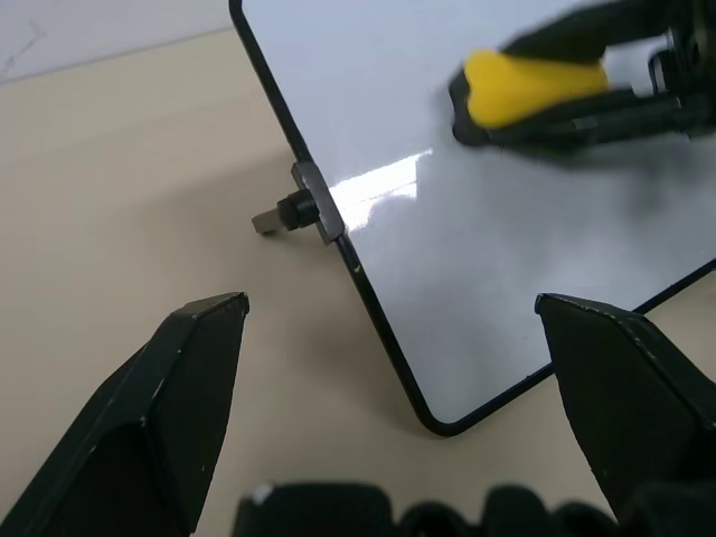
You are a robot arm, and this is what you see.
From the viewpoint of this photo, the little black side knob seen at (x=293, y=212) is 15.8 centimeters away.
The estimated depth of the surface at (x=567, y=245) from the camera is 18.1 centimeters.
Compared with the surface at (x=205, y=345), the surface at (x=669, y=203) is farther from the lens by 12.0 centimeters.
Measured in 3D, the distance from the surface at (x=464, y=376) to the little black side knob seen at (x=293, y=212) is 8.6 centimeters.
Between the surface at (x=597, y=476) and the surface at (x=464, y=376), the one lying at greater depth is the surface at (x=464, y=376).
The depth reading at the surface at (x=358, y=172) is 16.5 centimeters.
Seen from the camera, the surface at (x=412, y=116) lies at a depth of 17.3 centimeters.
